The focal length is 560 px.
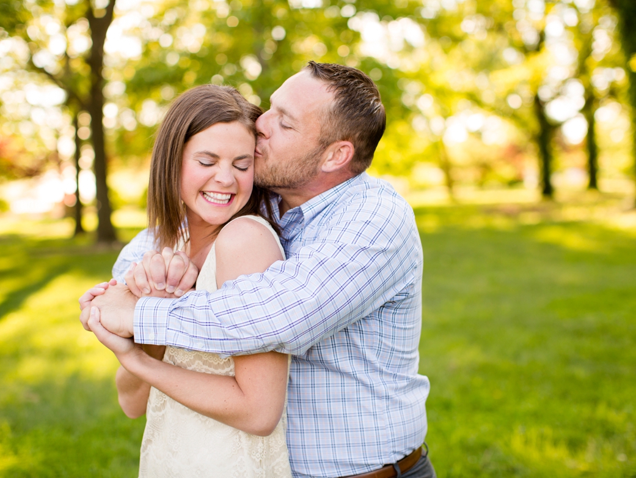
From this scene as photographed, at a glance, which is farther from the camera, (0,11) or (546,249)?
(546,249)

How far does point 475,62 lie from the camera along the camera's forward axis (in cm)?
2520

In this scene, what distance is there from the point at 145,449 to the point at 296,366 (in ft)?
2.11

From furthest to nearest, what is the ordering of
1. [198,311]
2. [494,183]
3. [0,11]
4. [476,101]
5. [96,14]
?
[494,183] > [476,101] > [96,14] > [0,11] > [198,311]

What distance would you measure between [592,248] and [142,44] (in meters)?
14.6

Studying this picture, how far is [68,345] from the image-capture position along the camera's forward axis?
7824 mm

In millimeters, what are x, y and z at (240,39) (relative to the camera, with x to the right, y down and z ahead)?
(-2090, -5373, 15242)

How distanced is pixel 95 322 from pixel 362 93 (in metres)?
1.25

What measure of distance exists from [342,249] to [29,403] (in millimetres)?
5160

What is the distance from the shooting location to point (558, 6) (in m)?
9.50

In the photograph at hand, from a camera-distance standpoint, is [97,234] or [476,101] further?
[476,101]

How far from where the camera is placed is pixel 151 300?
1741 millimetres

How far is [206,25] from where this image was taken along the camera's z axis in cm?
1636

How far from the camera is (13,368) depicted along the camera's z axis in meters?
6.84

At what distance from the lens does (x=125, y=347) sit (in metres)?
1.80

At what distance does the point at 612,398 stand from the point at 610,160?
59260 mm

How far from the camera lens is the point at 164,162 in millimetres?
2107

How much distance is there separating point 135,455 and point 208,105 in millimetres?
3451

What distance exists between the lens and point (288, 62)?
1451cm

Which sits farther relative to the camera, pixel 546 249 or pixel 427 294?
pixel 546 249

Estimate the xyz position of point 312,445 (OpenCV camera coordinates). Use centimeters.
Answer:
(-2, 72, 196)

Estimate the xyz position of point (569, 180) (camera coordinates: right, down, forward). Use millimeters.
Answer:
(23768, -5479, 52653)

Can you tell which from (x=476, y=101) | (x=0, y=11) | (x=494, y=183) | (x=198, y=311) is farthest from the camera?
(x=494, y=183)
